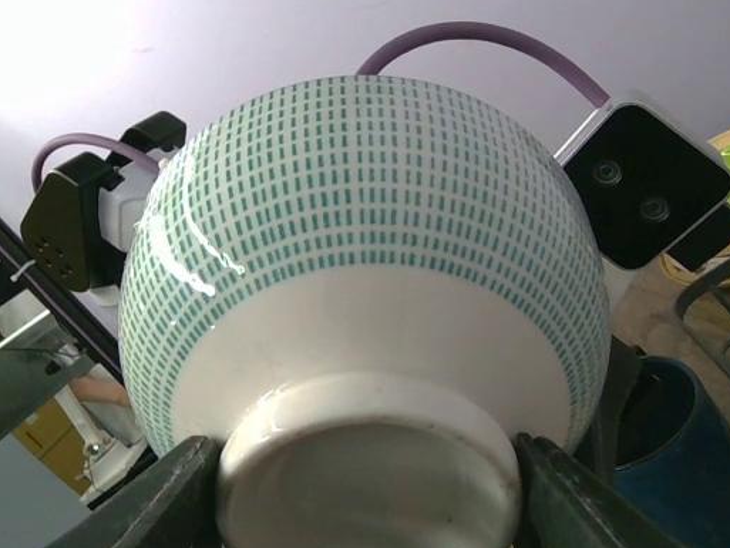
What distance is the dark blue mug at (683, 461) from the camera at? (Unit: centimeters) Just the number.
27.7
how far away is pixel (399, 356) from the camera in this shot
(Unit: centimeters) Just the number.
8.2
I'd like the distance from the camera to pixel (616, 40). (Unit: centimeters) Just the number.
69.8
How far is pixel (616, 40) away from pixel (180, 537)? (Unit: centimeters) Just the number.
78.4
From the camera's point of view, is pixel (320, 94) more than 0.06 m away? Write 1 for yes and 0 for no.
1
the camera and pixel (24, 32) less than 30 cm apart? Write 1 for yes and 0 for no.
0
